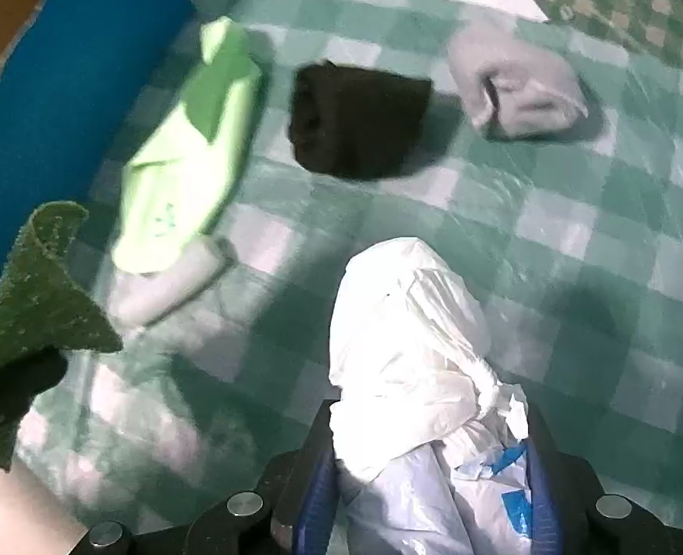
What's the length of the vector from pixel (176, 517) to pixel (118, 226) in centimetres?

They're about 17.7 cm apart.

Which lies at a shorter distance from the camera: pixel (617, 232) or pixel (118, 226)?

That's pixel (617, 232).

Say how far pixel (291, 2) is from pixel (472, 358). Measure in centimetres.

That's roughly 28.5 cm.

Give me the depth of pixel (348, 238). Measure in centimetres.

Pixel (348, 238) sits about 23.6 cm away.

How far is pixel (348, 238) away from pixel (205, 131) in centimetres?

Approximately 10.5 cm.

Estimate the distance from the camera to pixel (205, 131). Measure in centimetres.

Roughly 25.5 cm.

Estimate depth: pixel (291, 2). Measure in centimetres.

About 28.6 cm from the camera.

Estimate the distance from the camera to pixel (472, 358). Measure in centimetres.

Its depth is about 9.7 cm.

